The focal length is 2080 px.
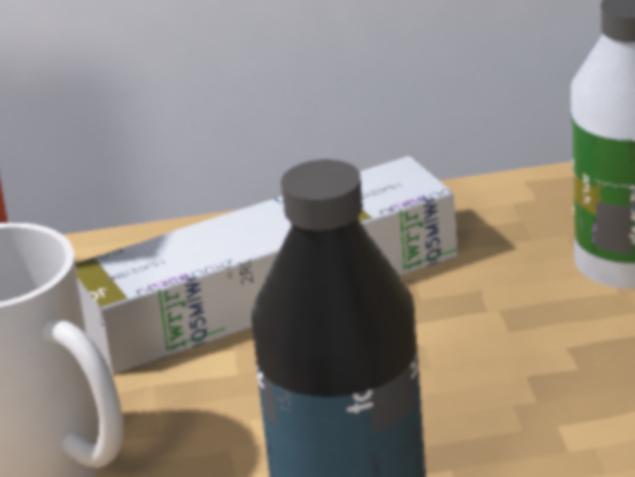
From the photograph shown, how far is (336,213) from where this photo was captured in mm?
767

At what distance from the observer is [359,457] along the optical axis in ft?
2.636

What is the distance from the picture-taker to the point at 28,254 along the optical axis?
937 mm

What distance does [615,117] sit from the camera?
0.992m

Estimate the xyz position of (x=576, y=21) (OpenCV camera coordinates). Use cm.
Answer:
(15.8, -13.2, 126.4)

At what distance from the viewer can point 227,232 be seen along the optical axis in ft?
3.420

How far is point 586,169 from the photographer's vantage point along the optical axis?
102.0cm

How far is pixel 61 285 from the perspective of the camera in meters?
0.892

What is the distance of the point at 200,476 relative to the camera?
0.939 metres

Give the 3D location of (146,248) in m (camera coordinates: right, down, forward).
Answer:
(-0.084, 0.005, 1.035)

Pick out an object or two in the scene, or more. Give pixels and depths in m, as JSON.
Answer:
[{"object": "mug", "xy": [15, 366], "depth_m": 0.892}]
